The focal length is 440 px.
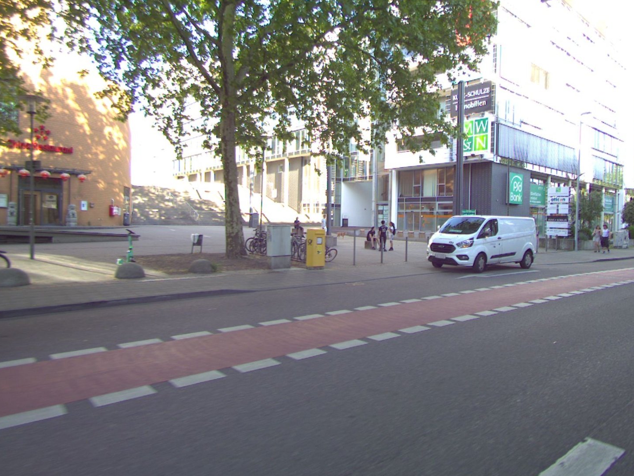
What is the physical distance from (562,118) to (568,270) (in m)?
35.0

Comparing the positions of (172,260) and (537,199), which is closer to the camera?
(172,260)

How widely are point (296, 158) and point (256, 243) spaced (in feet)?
132

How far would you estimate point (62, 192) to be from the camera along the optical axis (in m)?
30.1

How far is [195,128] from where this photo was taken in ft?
56.9

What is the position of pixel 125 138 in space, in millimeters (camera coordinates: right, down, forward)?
(-16039, -8010, 36723)

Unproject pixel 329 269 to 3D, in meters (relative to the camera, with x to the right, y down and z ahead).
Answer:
(0.42, 0.98, 13.92)

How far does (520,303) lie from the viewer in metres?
8.68

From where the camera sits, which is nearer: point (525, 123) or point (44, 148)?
point (44, 148)

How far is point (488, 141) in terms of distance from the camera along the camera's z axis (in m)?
33.8

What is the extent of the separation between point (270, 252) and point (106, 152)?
25.2 meters

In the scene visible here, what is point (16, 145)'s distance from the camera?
92.6 ft

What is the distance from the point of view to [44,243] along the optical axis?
2010 centimetres

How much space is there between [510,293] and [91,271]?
1095cm

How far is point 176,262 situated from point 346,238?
18490mm

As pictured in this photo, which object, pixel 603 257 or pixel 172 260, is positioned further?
pixel 603 257

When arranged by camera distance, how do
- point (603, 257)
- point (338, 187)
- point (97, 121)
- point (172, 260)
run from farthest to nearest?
point (338, 187)
point (97, 121)
point (603, 257)
point (172, 260)

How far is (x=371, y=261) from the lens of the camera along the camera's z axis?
55.1ft

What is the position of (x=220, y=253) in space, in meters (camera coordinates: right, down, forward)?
(-3.91, 0.59, 17.71)

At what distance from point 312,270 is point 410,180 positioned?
31470 millimetres

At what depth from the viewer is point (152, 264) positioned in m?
14.2

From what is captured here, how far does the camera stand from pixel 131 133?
3995cm

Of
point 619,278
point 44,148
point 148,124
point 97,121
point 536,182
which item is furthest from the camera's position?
point 536,182
